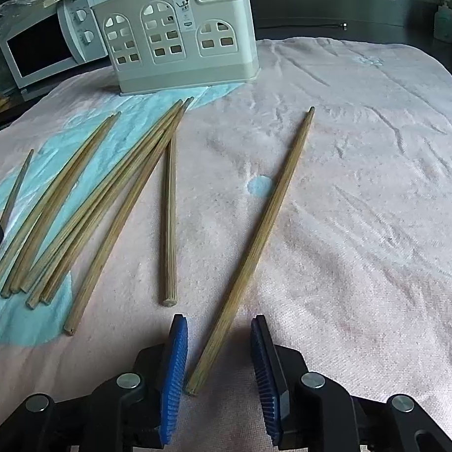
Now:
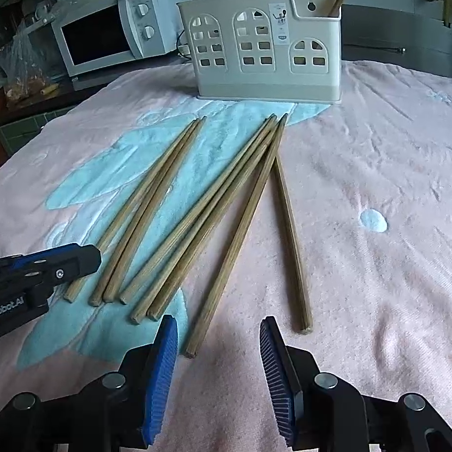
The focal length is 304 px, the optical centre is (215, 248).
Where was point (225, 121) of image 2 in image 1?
[137, 113]
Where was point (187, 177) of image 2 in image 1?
[91, 171]
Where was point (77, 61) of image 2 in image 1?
[24, 73]
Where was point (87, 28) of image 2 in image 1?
[33, 39]
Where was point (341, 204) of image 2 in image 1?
[228, 175]
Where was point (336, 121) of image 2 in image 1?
[244, 96]
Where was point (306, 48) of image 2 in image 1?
[213, 30]
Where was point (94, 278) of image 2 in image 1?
[7, 274]
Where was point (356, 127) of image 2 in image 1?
[263, 100]
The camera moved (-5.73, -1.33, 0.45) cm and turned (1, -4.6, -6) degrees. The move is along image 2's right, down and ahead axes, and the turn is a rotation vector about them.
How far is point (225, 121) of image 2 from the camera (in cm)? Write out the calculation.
Same point in image 1: (137, 113)
Lens distortion: too large to triangulate
Depth ≈ 31.3 cm
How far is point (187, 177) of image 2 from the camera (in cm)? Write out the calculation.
Same point in image 1: (91, 171)
Lens distortion: too large to triangulate
Depth ≈ 24.7 cm
